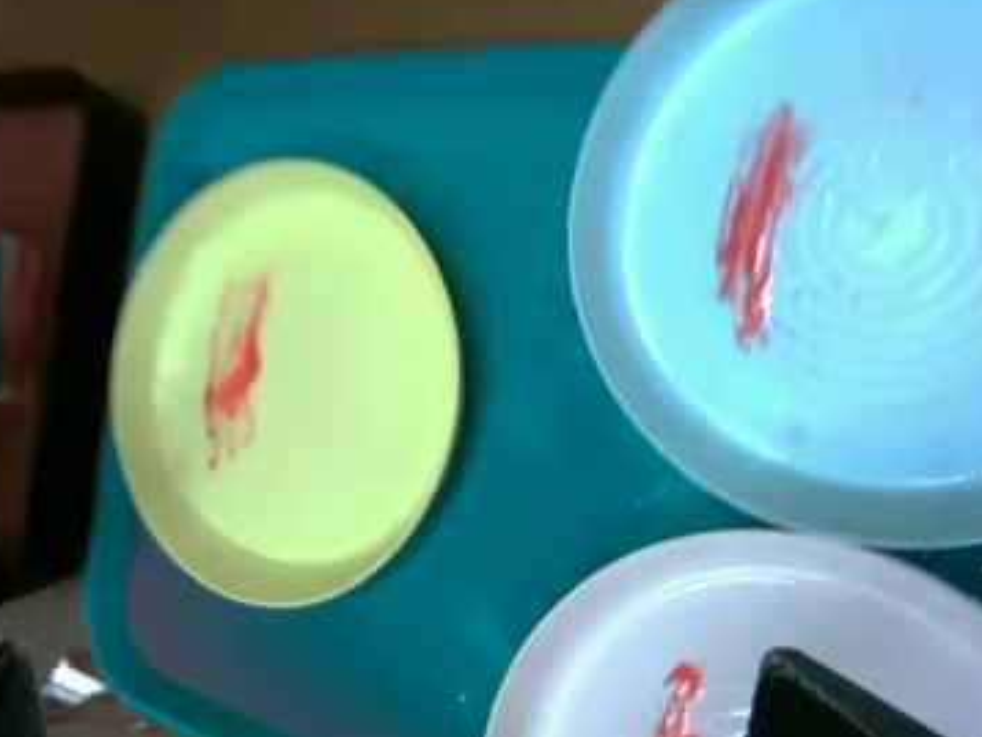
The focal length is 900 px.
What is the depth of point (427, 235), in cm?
36.4
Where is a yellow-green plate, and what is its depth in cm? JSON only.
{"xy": [290, 383], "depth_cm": 39.2}
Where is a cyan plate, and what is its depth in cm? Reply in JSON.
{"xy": [922, 204], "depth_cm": 26.3}
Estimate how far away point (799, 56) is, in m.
0.278
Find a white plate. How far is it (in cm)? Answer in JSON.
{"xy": [727, 730], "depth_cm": 28.0}
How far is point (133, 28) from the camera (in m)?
0.470
